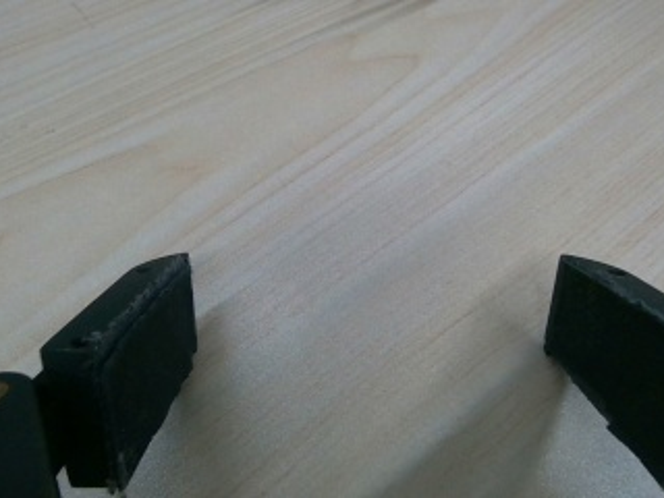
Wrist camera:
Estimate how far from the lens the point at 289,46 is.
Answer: 153 mm
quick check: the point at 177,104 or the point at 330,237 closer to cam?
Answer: The point at 330,237
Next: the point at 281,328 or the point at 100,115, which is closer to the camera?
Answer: The point at 281,328
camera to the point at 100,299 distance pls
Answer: 72 mm
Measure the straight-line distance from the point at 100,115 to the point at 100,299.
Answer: 91 mm
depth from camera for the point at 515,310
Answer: 111 mm
